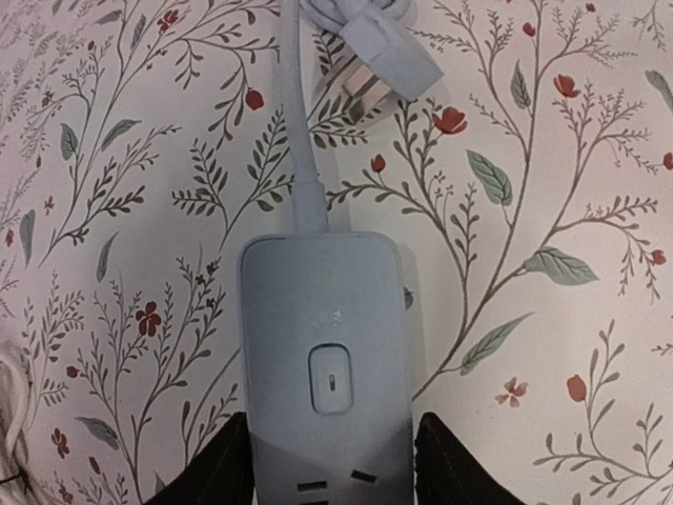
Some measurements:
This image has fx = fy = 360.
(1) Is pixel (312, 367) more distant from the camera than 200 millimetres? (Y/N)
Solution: N
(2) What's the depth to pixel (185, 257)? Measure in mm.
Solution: The camera is 134 millimetres from pixel (185, 257).
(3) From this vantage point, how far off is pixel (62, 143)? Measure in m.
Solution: Maybe 0.163 metres.
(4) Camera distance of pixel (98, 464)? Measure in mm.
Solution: Depth: 129 millimetres.
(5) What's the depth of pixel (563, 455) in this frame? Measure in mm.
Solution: 97 millimetres.
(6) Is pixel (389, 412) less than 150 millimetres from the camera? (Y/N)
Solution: Y
